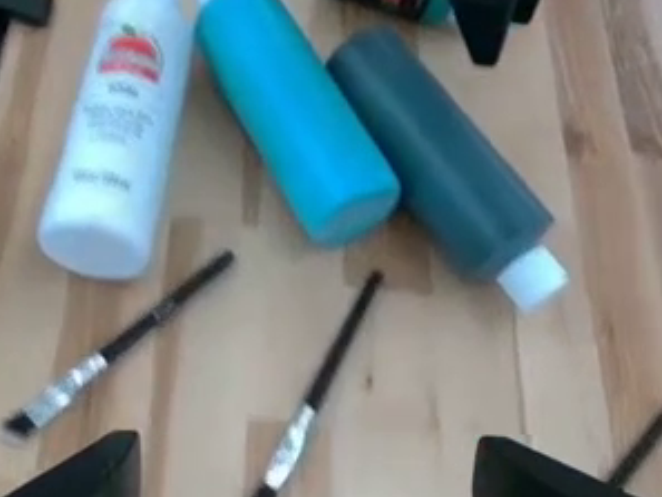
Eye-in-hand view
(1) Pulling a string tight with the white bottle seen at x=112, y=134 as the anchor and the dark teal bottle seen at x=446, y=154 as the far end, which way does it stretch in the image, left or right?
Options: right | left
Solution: right
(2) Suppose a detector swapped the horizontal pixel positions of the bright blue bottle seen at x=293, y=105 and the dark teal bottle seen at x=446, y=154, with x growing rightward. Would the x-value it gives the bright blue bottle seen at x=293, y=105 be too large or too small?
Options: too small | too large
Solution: too large
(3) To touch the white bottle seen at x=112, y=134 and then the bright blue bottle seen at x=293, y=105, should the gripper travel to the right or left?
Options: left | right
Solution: right
